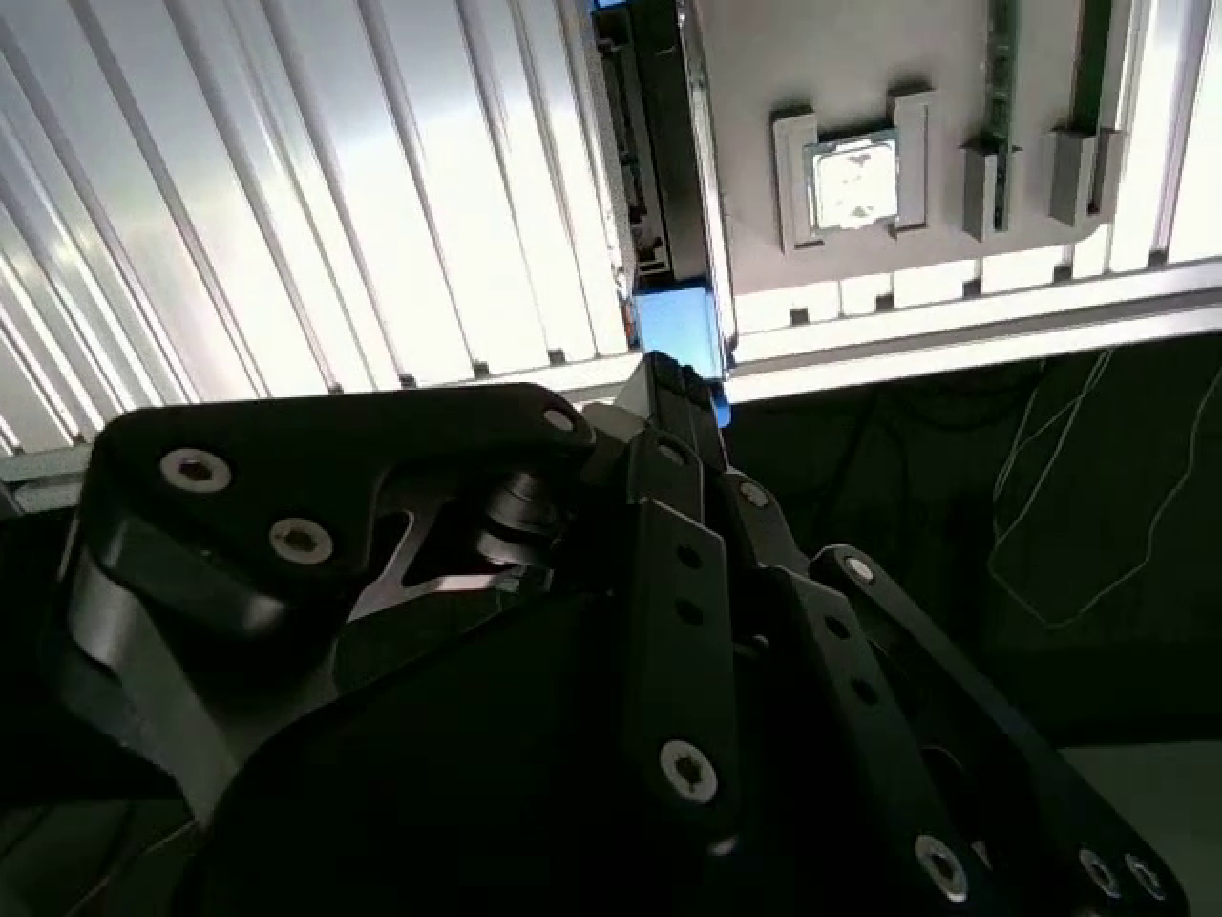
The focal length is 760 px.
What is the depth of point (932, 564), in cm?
143.6
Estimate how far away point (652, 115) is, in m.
0.176
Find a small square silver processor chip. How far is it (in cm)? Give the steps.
Pixel: (854, 172)
Endpoints: (851, 138), (858, 228)
Span in pixels = sqrt((858 - 851)^2 + (228 - 138)^2) = 90 px
Real span ≈ 3.5 cm
Depth = focal length * real span / span in pixels = 760 * 3.5 / 90 = 29.6 cm
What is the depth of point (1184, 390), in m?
1.250
